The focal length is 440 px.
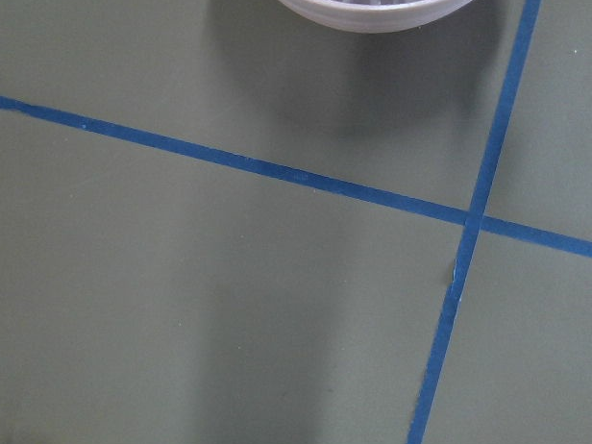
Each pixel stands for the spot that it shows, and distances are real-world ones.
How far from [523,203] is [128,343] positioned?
0.296m

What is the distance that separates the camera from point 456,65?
0.303 metres

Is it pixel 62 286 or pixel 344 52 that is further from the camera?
pixel 62 286

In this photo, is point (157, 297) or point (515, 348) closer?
point (515, 348)

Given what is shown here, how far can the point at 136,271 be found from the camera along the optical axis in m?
0.327

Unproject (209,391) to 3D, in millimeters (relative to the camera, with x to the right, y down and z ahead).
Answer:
(-62, 122, 321)

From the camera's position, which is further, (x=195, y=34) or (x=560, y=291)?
(x=195, y=34)

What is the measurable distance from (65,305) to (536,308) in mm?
335

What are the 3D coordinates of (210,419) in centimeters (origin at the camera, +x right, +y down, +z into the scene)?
(-6.1, 14.2, 32.1)

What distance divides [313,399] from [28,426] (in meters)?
0.219

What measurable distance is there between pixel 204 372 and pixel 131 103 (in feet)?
0.671

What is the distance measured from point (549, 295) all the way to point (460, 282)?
0.058m

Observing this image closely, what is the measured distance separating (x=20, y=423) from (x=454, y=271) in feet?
1.117

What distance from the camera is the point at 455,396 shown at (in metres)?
0.303

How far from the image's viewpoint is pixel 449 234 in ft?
0.995

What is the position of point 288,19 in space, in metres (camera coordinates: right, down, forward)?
(-0.005, -0.144, 0.315)

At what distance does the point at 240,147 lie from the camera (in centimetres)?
31.9

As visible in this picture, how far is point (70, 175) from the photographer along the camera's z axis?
33.3 cm

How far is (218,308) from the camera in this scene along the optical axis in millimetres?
321

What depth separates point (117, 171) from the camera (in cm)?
32.9

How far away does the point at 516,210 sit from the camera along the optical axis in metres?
0.299
